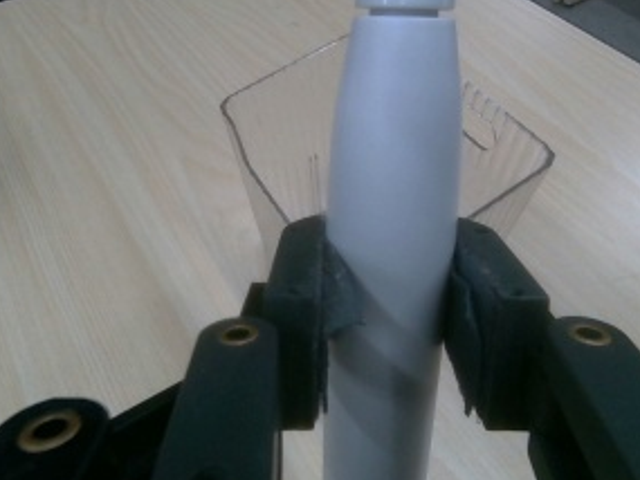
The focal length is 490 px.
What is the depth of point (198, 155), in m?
0.332
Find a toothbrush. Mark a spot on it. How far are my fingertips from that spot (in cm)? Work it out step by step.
Where the fingertips would meet: at (376, 250), depth ≈ 11.2 cm
Toothbrush: at (396, 126), depth ≈ 8.1 cm
Forward = object depth - fingertip depth = 8.1 - 11.2 = -3.1 cm
Right of the fingertips ≈ 0.1 cm
Down from the fingertips ≈ -2.2 cm
Total distance = √(forward² + right² + down²) = √((-3.1)² + 0.1² + (-2.2)²) = 3.8 cm
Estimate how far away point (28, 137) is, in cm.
34.2
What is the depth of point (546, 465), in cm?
6.9
